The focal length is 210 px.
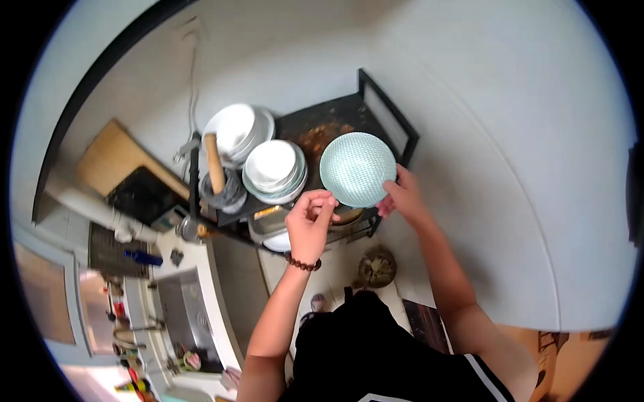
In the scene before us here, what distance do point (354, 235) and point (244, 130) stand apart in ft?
3.531

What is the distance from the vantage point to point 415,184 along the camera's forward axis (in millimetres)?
373

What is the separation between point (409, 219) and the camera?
0.363m

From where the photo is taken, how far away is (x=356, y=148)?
0.397 metres

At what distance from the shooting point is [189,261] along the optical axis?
0.863 metres

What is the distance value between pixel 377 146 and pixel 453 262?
10.95 inches

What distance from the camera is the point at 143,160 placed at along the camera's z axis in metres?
0.585

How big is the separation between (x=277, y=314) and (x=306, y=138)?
479mm

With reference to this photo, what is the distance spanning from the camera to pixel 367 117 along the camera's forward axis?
60.4 centimetres

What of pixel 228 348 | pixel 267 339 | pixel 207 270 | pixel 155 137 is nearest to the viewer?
pixel 267 339

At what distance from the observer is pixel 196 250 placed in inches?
33.87

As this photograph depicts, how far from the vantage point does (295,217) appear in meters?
0.346

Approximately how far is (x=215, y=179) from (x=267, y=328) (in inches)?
14.08

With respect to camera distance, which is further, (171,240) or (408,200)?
(171,240)

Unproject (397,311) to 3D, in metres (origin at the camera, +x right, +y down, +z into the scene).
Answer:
(0.568, 0.847, 1.345)

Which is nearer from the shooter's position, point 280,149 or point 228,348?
point 280,149

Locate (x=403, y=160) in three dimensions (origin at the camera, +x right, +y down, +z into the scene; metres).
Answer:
(0.221, -0.110, 0.524)

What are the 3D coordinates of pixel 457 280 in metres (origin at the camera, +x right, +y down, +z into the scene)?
(0.264, 0.157, 0.320)

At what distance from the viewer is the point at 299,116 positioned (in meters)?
0.642

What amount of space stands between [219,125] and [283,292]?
1.735 feet

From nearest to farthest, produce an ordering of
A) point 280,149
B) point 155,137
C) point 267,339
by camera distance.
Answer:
1. point 267,339
2. point 280,149
3. point 155,137

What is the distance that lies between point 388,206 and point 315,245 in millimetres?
174
